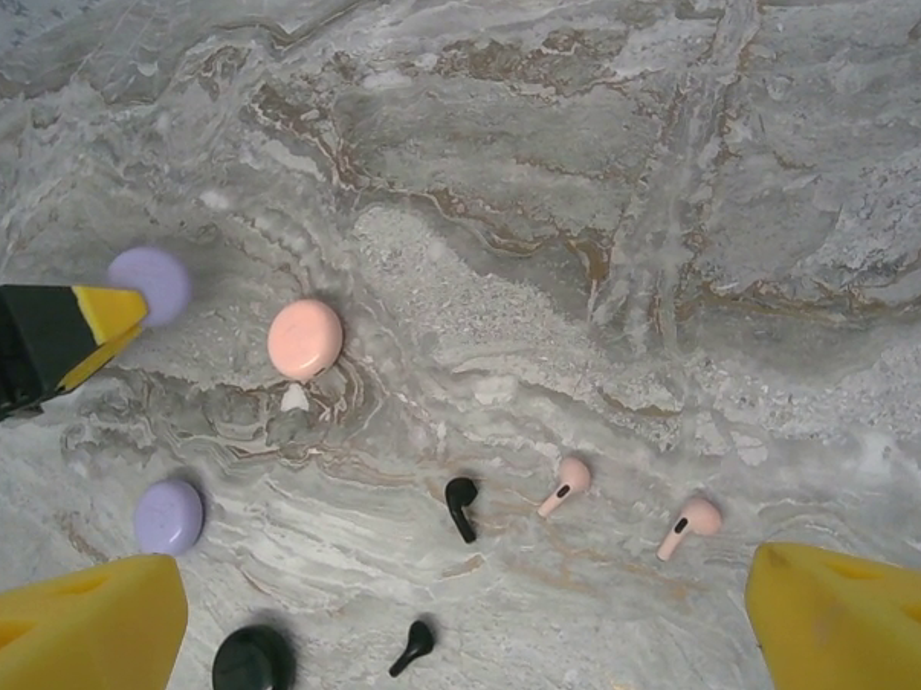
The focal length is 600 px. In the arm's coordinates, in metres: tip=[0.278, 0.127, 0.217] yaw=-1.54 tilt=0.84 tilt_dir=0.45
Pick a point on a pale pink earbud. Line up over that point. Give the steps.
Pale pink earbud: pixel (698, 518)
Going straight down, the gripper lands at: (651, 544)
Offset right in the picture ≈ 0.022 m
Offset up in the picture ≈ 0.011 m
Picture right, in the arm's axes = (cos(yaw), sin(yaw)) = (cos(-1.54), sin(-1.54)) = (0.031, -1.000)
Picture up, in the arm's axes = (-sin(yaw), cos(yaw)) = (1.000, 0.031)
Move = offset right · picture right + offset up · picture up = 0.022 · (0.031, -1.000) + 0.011 · (1.000, 0.031) = (0.012, -0.022) m
Target = tip + move = (0.278, 0.127) + (0.012, -0.022) = (0.290, 0.105) m
Distance to move = √(0.012² + (-0.022)²) = 0.025 m
Lined up to begin with (within 0.02 m)? 0.025 ≥ 0.02, so no
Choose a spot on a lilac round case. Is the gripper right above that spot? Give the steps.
Lilac round case: pixel (148, 270)
Going straight down, the gripper lands at: (651, 544)
Offset right in the picture ≈ -0.254 m
Offset up in the picture ≈ 0.153 m
Picture right, in the arm's axes = (cos(yaw), sin(yaw)) = (cos(-1.54), sin(-1.54)) = (0.031, -1.000)
Picture up, in the arm's axes = (-sin(yaw), cos(yaw)) = (1.000, 0.031)
Move = offset right · picture right + offset up · picture up = -0.254 · (0.031, -1.000) + 0.153 · (1.000, 0.031) = (0.145, 0.259) m
Target = tip + move = (0.278, 0.127) + (0.145, 0.259) = (0.423, 0.386) m
Distance to move = √(0.145² + 0.259²) = 0.297 m
Lined up (within 0.02 m)? 0.297 ≥ 0.02, so no
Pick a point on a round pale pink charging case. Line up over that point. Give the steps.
Round pale pink charging case: pixel (306, 336)
Going straight down, the gripper lands at: (651, 544)
Offset right in the picture ≈ -0.182 m
Offset up in the picture ≈ 0.119 m
Picture right, in the arm's axes = (cos(yaw), sin(yaw)) = (cos(-1.54), sin(-1.54)) = (0.031, -1.000)
Picture up, in the arm's axes = (-sin(yaw), cos(yaw)) = (1.000, 0.031)
Move = offset right · picture right + offset up · picture up = -0.182 · (0.031, -1.000) + 0.119 · (1.000, 0.031) = (0.113, 0.186) m
Target = tip + move = (0.278, 0.127) + (0.113, 0.186) = (0.391, 0.313) m
Distance to move = √(0.113² + 0.186²) = 0.218 m
Lined up to begin with (within 0.02 m)? 0.218 ≥ 0.02, so no
